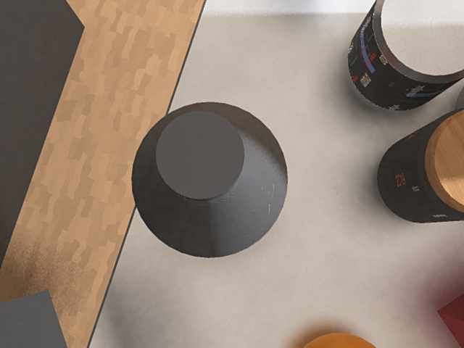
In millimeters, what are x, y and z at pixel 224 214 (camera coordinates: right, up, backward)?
(-3, -17, -334)

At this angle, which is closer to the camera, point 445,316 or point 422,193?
point 422,193

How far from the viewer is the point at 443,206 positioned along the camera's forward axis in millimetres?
434

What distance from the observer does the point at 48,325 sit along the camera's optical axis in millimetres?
451

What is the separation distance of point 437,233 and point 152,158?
0.28 m

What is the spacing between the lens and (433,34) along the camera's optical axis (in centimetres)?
46.1

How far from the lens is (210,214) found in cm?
33.1

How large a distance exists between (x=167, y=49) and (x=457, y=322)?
93.6 cm

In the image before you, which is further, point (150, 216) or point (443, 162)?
point (443, 162)

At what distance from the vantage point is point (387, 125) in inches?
22.34

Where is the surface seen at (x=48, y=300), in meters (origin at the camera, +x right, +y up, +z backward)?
(-0.111, -0.076, -0.471)

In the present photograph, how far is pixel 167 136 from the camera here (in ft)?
0.86

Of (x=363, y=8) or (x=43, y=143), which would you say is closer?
(x=363, y=8)

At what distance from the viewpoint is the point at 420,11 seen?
0.46 meters

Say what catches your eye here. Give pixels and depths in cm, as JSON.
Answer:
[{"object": "bottle", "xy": [207, 173], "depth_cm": 26.3}]

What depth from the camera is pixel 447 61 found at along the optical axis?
459mm

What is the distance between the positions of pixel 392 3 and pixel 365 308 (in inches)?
8.61

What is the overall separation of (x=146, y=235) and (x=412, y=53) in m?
0.23
